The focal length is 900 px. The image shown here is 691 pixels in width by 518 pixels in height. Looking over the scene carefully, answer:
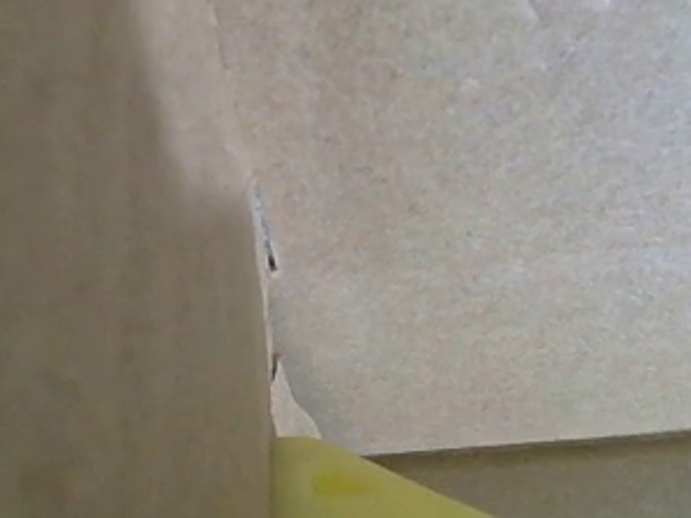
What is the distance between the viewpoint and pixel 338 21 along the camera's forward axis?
0.388 feet

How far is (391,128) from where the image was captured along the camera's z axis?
0.431 feet

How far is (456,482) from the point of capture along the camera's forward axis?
0.183 m

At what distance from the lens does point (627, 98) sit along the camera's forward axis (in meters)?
0.131

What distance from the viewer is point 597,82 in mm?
129

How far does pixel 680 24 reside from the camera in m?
0.123

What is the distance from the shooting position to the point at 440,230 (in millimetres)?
146

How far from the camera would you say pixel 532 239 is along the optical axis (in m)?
0.149

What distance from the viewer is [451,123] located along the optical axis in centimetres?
13.2
